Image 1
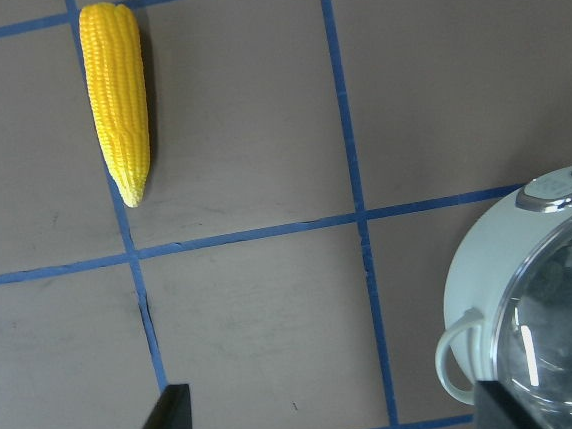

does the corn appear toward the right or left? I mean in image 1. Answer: left
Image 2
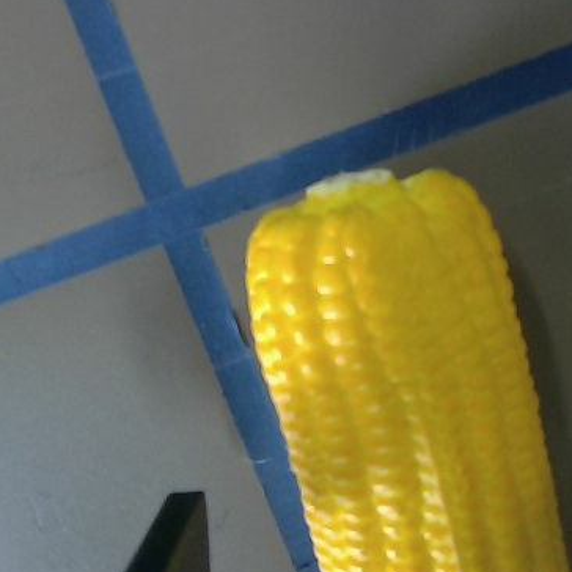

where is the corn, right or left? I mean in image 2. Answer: right
